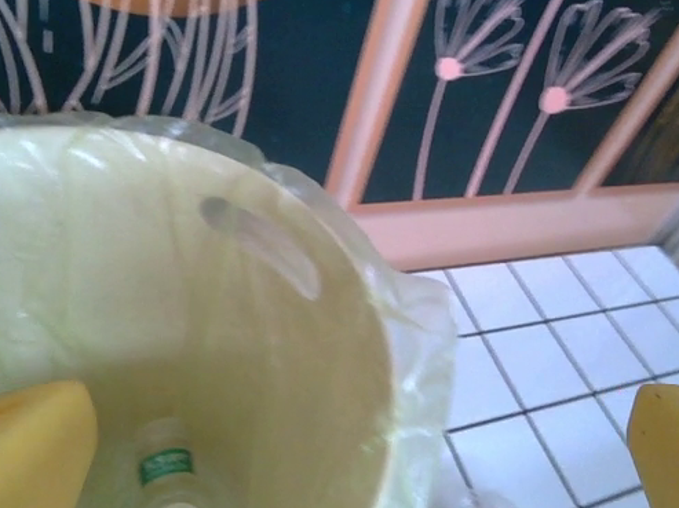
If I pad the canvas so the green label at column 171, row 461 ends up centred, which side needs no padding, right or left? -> Right
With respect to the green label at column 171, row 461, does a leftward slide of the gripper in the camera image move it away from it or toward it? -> Toward it
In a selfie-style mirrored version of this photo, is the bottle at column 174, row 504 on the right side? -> Yes
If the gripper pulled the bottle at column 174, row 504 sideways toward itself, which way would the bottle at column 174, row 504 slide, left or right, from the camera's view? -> Right
